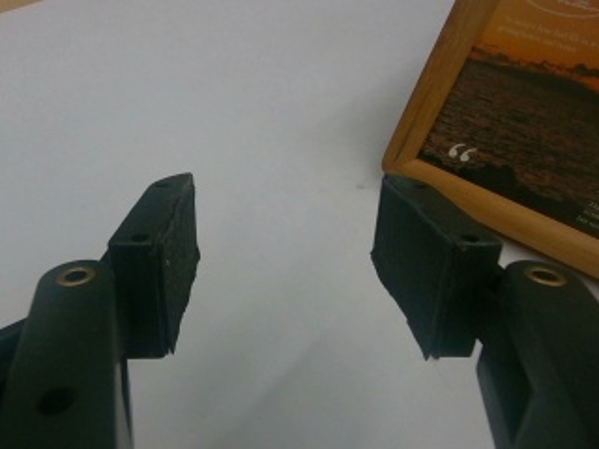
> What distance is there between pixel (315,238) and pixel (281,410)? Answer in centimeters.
around 7.7 centimeters
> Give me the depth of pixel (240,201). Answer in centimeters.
around 19.9 centimeters
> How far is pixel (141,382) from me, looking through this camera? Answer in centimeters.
around 14.0 centimeters
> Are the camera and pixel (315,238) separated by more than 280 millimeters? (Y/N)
N
